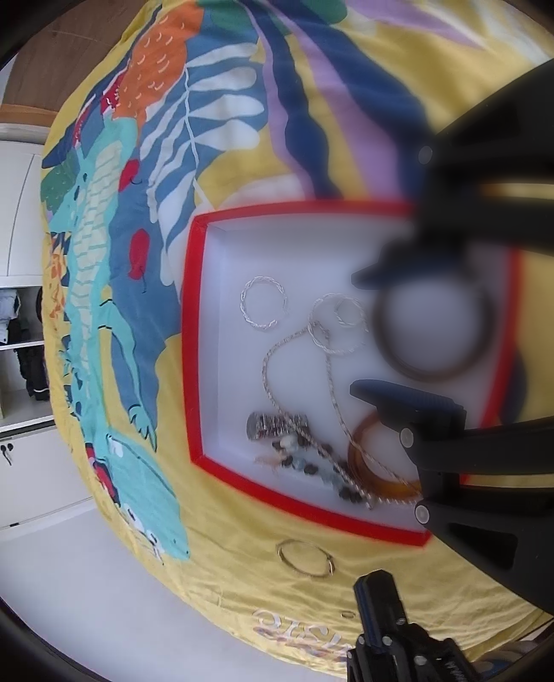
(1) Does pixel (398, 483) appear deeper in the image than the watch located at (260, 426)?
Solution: No
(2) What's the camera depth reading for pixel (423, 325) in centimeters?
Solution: Roughly 14.1 centimeters
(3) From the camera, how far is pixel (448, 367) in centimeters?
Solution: Roughly 13.5 centimeters
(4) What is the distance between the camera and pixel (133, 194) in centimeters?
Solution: Roughly 26.3 centimeters
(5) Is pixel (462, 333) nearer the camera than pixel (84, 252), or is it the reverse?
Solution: Pixel (462, 333)
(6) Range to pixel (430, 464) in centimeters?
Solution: Roughly 6.2 centimeters
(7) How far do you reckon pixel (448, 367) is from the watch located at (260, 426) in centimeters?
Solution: Roughly 14.3 centimeters
